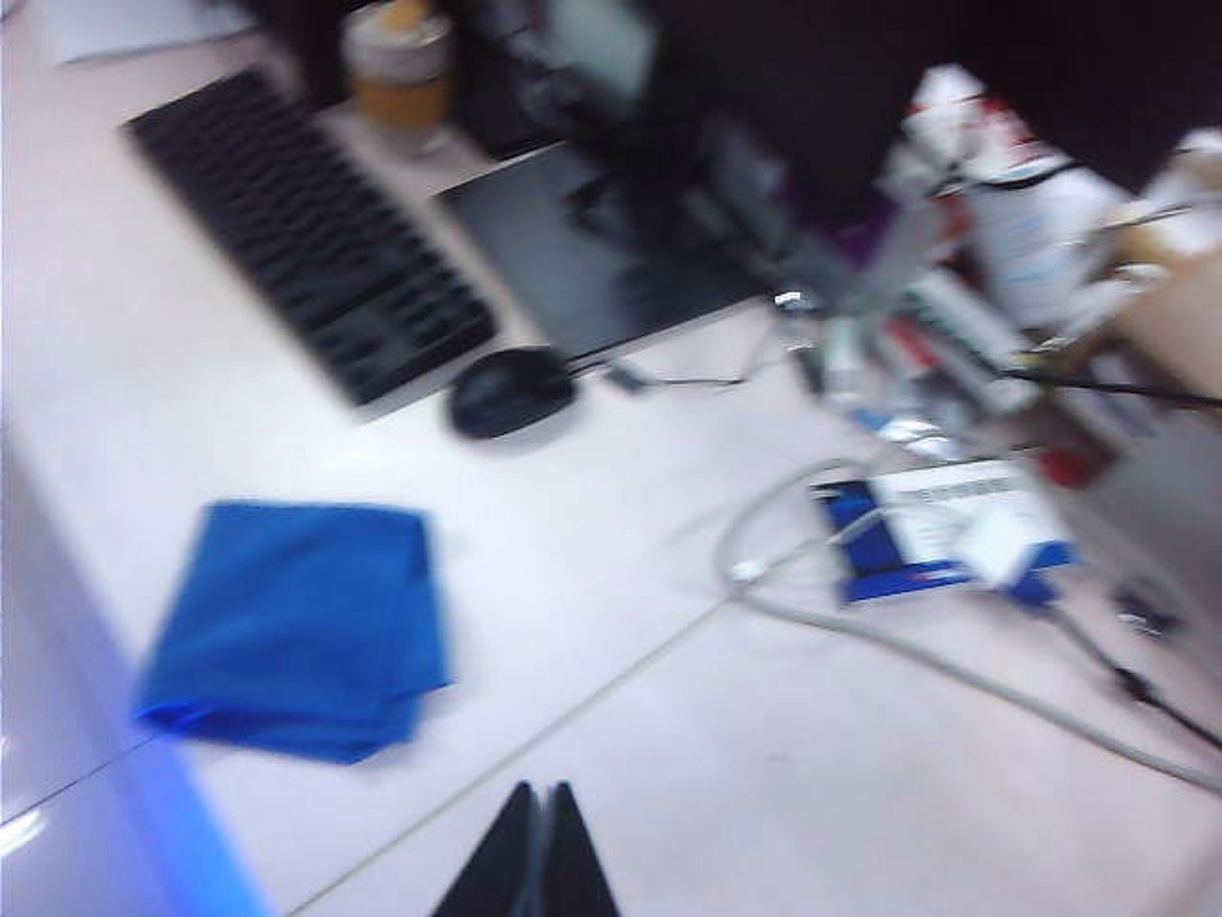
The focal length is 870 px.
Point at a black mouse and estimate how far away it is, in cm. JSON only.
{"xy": [505, 390], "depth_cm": 65.4}
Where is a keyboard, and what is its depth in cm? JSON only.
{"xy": [306, 228], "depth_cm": 70.9}
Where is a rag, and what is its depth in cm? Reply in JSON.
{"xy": [294, 621], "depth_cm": 53.9}
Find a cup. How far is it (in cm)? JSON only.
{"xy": [398, 58], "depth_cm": 73.6}
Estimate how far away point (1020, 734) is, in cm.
59.9
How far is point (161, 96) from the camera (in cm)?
82.4
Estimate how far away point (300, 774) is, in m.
0.513
